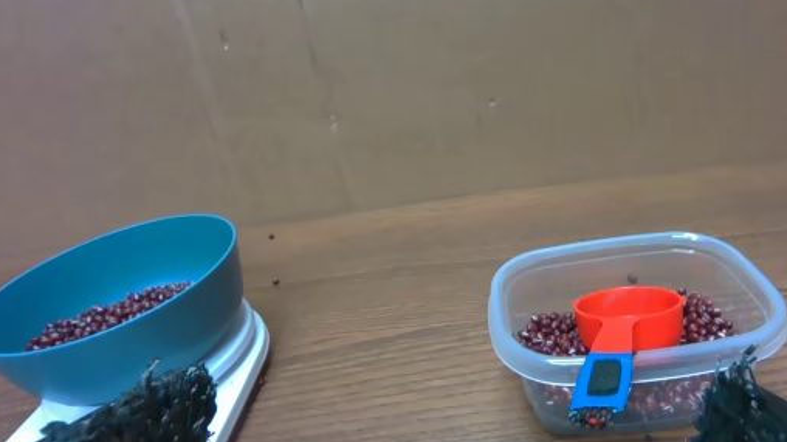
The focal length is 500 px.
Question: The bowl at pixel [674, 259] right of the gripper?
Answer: Yep

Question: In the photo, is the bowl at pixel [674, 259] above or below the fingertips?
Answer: Above

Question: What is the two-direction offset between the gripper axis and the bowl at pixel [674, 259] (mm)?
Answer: 141 mm to the right, then 98 mm down

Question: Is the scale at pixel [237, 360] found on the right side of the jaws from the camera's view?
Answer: Nope

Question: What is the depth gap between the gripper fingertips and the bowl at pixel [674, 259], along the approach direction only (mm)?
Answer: 223 mm

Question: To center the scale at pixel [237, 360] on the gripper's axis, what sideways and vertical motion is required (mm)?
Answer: 163 mm to the left, then 175 mm down

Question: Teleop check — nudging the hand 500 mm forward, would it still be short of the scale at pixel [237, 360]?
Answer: Nope

